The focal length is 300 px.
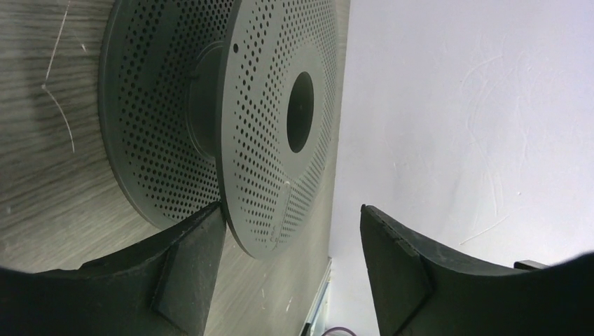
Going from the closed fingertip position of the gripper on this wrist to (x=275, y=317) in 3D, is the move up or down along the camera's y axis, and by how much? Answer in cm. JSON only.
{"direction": "down", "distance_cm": 20.2}

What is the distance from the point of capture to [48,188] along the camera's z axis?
4.72 inches

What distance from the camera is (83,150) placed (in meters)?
0.131

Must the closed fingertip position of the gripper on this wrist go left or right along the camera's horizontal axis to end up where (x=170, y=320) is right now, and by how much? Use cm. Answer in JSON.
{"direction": "left", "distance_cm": 3.1}

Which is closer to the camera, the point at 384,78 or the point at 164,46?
the point at 164,46

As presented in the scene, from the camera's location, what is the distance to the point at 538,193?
61.3cm

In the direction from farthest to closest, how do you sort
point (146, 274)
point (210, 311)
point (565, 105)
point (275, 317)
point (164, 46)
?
point (565, 105) > point (275, 317) > point (210, 311) > point (164, 46) > point (146, 274)

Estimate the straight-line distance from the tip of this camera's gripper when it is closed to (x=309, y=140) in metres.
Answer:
0.088

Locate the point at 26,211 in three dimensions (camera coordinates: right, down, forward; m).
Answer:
(-0.103, 0.016, 0.114)

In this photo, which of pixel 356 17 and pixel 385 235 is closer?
pixel 385 235

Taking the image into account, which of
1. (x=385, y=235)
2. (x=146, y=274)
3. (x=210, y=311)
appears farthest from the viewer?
(x=210, y=311)

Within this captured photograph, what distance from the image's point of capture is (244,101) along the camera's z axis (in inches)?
4.88

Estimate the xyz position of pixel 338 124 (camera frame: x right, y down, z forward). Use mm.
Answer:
(91, -99, 657)

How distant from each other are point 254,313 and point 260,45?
327 millimetres

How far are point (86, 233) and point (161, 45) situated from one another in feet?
0.326

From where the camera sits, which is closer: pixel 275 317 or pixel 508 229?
pixel 275 317

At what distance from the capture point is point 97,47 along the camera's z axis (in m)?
0.129

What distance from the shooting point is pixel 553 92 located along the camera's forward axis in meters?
0.542

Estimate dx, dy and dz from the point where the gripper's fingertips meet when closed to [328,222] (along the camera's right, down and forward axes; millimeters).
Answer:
(78, 110, 579)

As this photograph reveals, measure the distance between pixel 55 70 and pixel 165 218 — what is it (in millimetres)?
98

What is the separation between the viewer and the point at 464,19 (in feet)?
1.786

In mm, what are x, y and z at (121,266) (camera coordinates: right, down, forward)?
(-40, 22, 68)

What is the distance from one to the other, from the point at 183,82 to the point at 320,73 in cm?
9.3

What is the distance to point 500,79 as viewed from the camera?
0.561 metres

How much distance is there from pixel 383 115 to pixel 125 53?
1.913 ft

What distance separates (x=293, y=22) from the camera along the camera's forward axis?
0.501 feet
